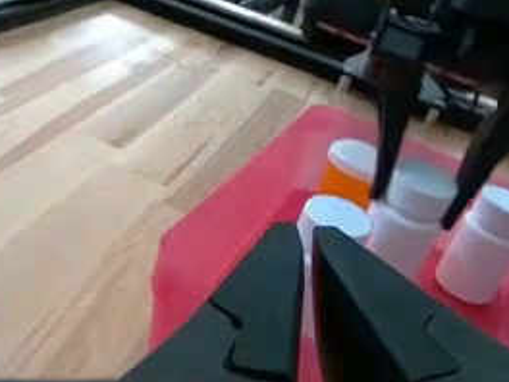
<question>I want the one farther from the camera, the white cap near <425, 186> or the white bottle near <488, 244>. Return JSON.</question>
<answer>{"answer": "white bottle"}</answer>
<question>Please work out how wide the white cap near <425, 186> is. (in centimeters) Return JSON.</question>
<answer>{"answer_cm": 3.3}</answer>
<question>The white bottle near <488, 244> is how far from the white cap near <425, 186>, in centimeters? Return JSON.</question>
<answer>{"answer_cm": 8.7}</answer>
